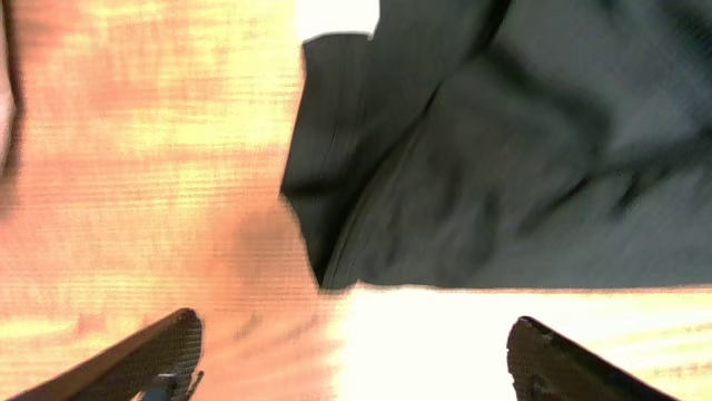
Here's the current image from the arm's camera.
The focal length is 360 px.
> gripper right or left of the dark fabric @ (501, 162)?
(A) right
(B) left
B
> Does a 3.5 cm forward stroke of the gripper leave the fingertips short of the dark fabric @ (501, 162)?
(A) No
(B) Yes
B
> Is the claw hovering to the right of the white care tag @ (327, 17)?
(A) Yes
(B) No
A
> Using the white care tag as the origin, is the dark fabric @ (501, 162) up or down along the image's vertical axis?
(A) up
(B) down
B
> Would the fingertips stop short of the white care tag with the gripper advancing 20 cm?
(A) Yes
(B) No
B
